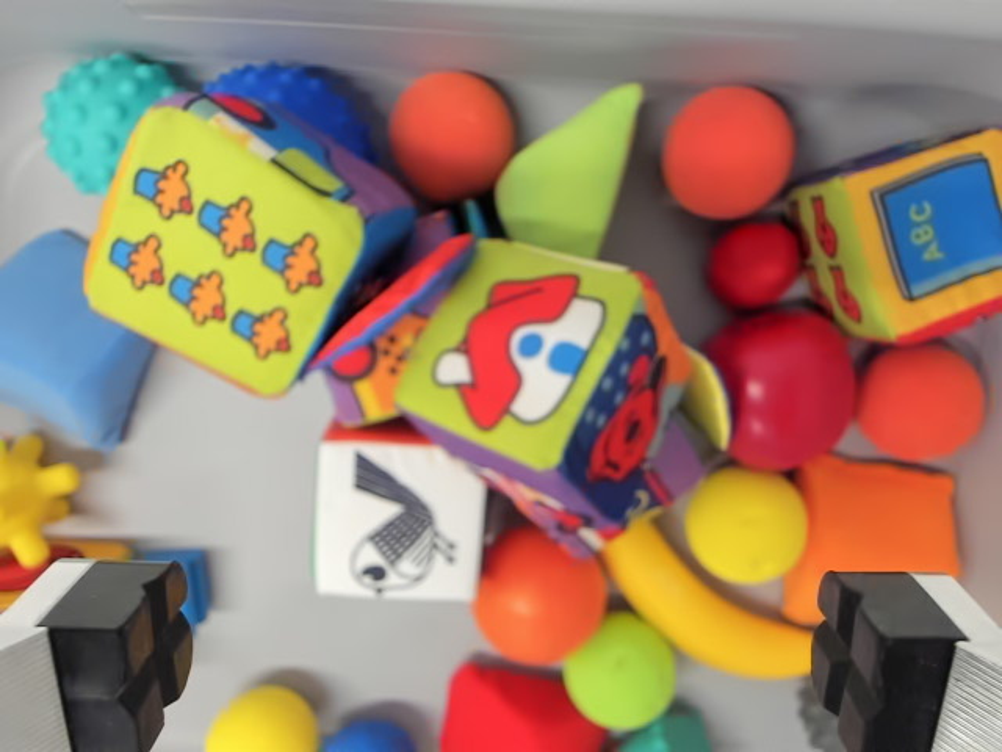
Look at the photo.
Is the list [the duck cube at x=219, y=251, the red block at x=509, y=713] already sorted by image x from smallest to largest, with x growing rightward?

yes

To push the orange ball at x=540, y=596 toward the banana, which side of the orange ball at x=540, y=596 does my hand go on, right or left, from the camera's view?

left

Which side of the banana would you tap to send it toward the middle of the picture, left or right?

right

Viewed upside down, would the ABC cube at x=908, y=235 look higher in the photo than the mushroom cube at x=540, y=384?

no

With pixel rows counted downward from the top edge, which has the smaller row number, the ABC cube at x=908, y=235 or the banana?

the ABC cube

Viewed upside down, would the mushroom cube at x=540, y=384 look higher in the photo than the green ball at x=622, y=671?

no

